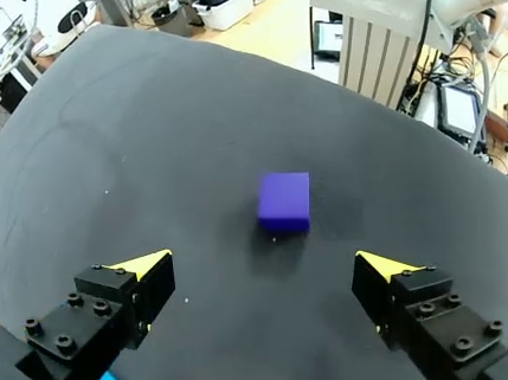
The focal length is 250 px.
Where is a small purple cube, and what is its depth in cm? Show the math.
Location: (283, 191)
Endpoints: (259, 203), (308, 203)
Size in the image = 308 - 259 = 49 px
Actual size ≈ 2.9 cm
Distance = focal length · actual size / size in the image = 250 · 2.9 / 49 = 14.8 cm
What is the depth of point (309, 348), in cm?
12.7
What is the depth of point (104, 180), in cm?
21.6
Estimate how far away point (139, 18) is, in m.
2.031
